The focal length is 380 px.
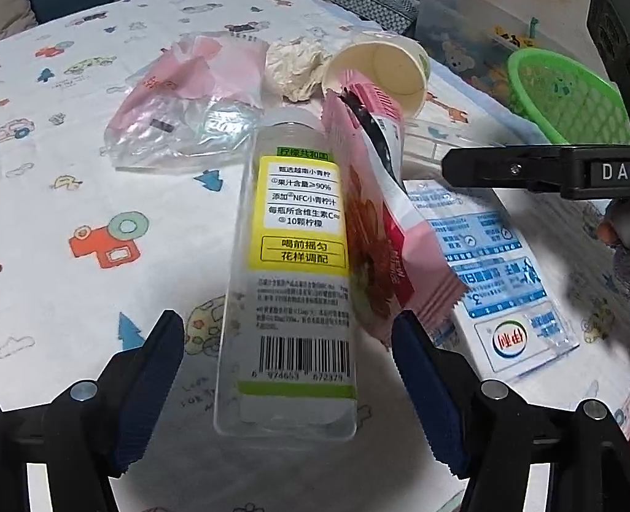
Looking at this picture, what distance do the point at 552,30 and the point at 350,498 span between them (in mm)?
1174

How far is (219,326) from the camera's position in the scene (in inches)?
6.49

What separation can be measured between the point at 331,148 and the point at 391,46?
0.347 ft

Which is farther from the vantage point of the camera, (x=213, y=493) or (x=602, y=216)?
(x=602, y=216)

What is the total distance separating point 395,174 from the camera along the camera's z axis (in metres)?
0.141

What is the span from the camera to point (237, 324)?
4.42 inches

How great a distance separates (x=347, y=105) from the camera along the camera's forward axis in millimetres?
157

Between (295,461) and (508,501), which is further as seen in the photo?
(295,461)

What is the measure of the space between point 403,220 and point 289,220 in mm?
41

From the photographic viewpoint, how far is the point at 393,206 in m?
0.125

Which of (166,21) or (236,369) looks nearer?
(236,369)

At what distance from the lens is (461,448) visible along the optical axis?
0.227 feet

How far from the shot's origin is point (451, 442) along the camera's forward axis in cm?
7.4

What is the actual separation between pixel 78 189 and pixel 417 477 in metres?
0.235

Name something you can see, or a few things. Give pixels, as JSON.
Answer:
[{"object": "clear bottle", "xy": [291, 268]}]

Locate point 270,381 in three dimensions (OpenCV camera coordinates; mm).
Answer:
(-12, 36, 103)

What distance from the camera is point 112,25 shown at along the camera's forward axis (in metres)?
0.325

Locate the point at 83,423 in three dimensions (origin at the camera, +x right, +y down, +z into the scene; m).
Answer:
(-0.047, 0.036, 0.062)
